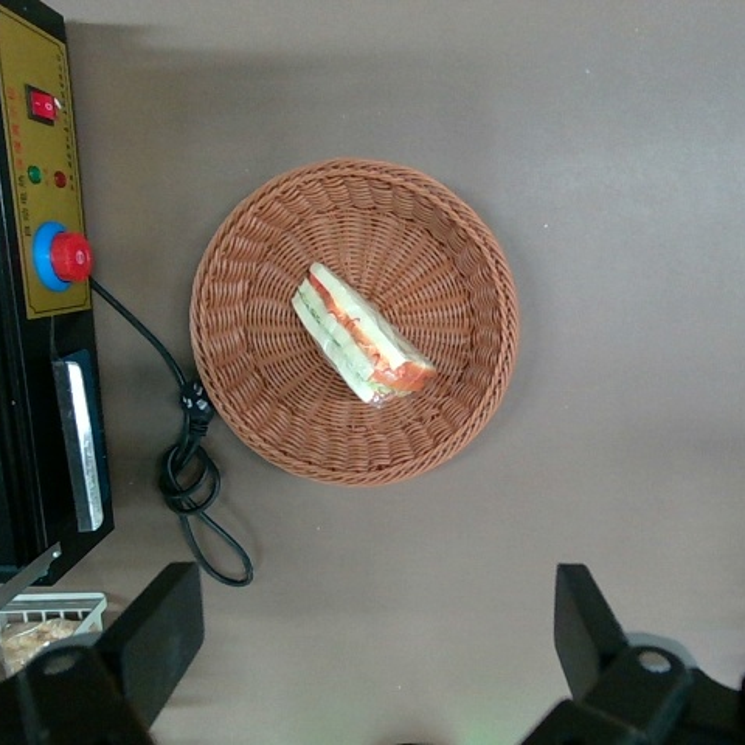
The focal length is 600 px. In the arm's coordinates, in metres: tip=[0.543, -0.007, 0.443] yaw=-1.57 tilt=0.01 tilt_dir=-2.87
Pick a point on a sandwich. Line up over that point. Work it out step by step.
Sandwich: pixel (363, 332)
Where the gripper would land: (409, 372)
Offset right in the image ~ -0.037 m
Offset up in the image ~ 0.032 m
Image right, in the arm's axes = (cos(yaw), sin(yaw)) = (cos(-1.57), sin(-1.57)) = (0.001, -1.000)
Image up, in the arm's axes = (-sin(yaw), cos(yaw)) = (1.000, 0.001)
Move = offset right * image right + offset up * image up = -0.037 * (0.001, -1.000) + 0.032 * (1.000, 0.001) = (0.032, 0.037) m
New position = tip + move = (0.543, -0.007) + (0.032, 0.037) = (0.575, 0.030) m
Length of the move = sqrt(0.032**2 + 0.037**2) = 0.049 m
Lined up already (within 0.02 m)? 0.049 >= 0.02, so no
